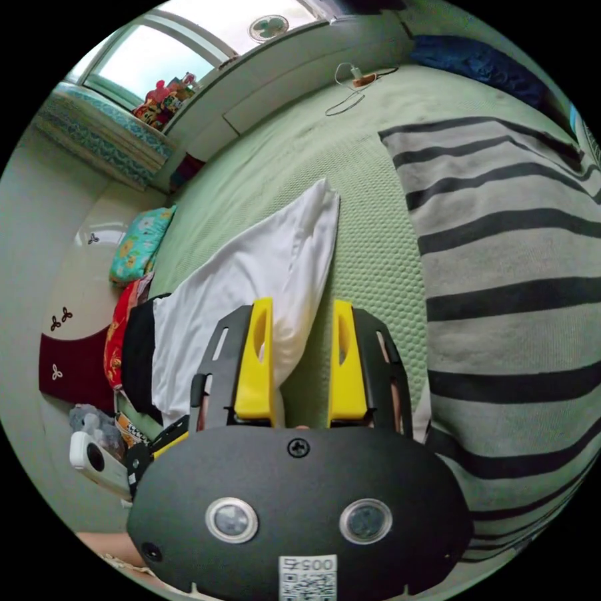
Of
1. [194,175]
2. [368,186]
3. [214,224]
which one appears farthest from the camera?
[194,175]

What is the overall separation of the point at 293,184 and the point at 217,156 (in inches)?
44.54

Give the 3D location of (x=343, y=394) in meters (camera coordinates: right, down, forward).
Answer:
(0.016, 0.035, 0.064)

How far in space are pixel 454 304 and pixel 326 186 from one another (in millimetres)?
294

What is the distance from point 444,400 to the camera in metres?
0.072

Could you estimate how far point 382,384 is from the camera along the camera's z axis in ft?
0.215

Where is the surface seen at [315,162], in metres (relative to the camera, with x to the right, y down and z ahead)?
(0.033, -0.310, 0.354)

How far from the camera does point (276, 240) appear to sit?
31.7 cm

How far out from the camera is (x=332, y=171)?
1.023 feet

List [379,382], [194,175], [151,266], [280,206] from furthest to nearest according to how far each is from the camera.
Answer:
[194,175] → [151,266] → [280,206] → [379,382]

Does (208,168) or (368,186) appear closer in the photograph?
(368,186)

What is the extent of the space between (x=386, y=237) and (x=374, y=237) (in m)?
0.017

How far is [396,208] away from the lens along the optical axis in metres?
0.214

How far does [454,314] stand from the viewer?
0.078 metres

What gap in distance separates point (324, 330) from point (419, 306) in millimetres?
111

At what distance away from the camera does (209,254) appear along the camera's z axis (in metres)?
0.450

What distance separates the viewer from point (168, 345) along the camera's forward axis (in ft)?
1.422

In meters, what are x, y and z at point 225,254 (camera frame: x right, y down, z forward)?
(-0.166, -0.102, 0.388)

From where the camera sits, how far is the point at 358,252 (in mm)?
227

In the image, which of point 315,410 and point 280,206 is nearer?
point 315,410

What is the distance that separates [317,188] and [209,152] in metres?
1.390

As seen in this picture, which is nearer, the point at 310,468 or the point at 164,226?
the point at 310,468

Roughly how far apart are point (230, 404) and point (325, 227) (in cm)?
25.7
